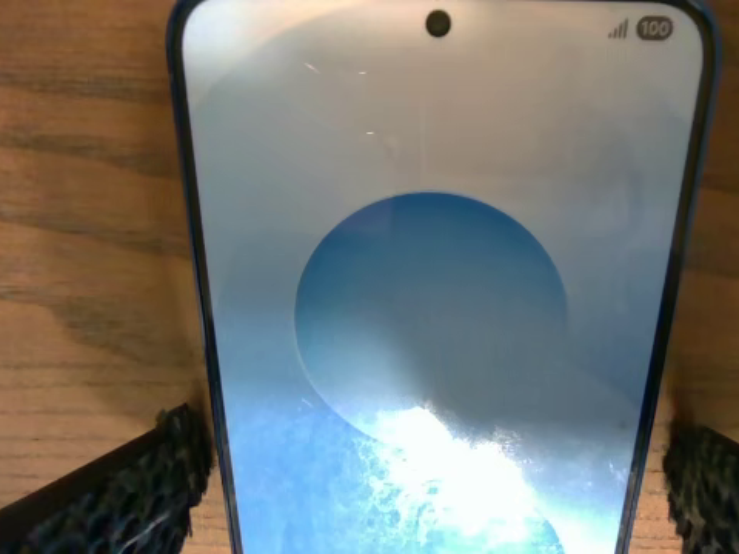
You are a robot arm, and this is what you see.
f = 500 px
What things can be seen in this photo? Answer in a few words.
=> A smartphone, a wooden surface, two gripper fingertips
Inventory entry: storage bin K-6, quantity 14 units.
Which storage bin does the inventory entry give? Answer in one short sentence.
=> The storage bin is K-6.
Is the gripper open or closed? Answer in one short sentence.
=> The gripper is open.
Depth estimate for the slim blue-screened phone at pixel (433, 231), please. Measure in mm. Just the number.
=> 75
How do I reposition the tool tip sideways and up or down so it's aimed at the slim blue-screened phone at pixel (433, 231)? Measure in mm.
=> right 1, up 45
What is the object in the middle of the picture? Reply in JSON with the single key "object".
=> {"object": "smartphone"}
